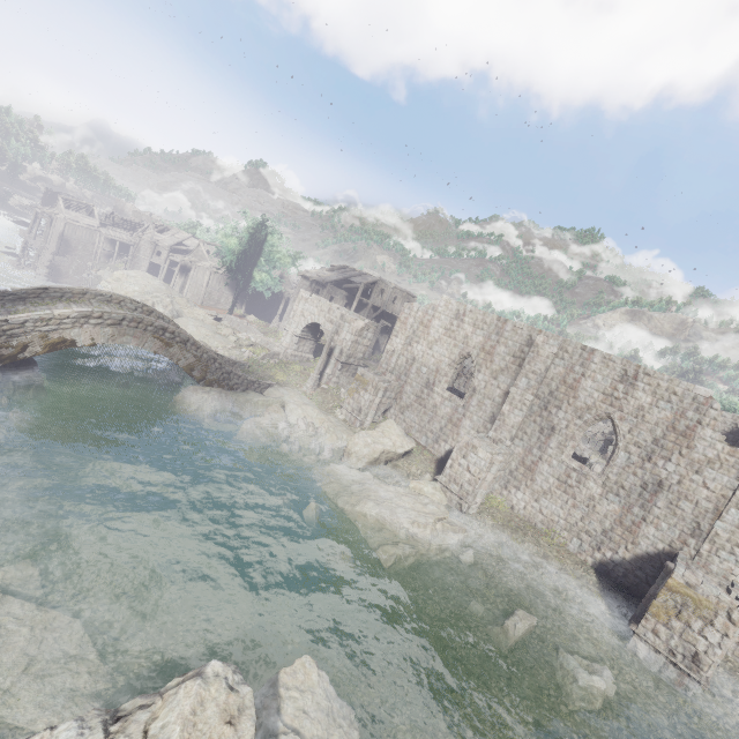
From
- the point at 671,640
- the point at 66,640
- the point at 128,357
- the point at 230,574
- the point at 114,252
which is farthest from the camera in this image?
the point at 114,252

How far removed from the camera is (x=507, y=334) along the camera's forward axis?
22.2 meters

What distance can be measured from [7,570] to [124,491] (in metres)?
4.68

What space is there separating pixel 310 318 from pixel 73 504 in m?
22.0

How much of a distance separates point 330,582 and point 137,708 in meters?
8.36

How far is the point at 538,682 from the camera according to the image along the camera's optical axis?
11.9 meters

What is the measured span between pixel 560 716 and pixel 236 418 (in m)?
19.4

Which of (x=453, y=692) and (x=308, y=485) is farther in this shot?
(x=308, y=485)

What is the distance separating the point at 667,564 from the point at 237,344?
108ft

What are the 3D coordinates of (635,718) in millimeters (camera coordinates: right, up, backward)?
(8436, -11070, -11711)

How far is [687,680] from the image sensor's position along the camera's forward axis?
13.1 m

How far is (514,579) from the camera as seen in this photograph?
52.7 ft

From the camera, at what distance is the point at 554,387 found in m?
20.2

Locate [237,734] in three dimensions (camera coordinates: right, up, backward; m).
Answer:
(-1.92, -5.30, -5.36)

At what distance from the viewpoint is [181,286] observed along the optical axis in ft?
179

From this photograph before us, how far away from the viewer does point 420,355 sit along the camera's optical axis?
25875 millimetres

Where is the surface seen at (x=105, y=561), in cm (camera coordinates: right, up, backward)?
(-787, -574, -1102)

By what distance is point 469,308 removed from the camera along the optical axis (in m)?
24.0

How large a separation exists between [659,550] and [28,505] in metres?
24.6

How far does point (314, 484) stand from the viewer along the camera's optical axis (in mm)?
18672

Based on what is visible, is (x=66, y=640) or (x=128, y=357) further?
(x=128, y=357)

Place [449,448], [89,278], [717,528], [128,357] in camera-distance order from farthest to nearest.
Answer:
[89,278] > [128,357] > [449,448] > [717,528]
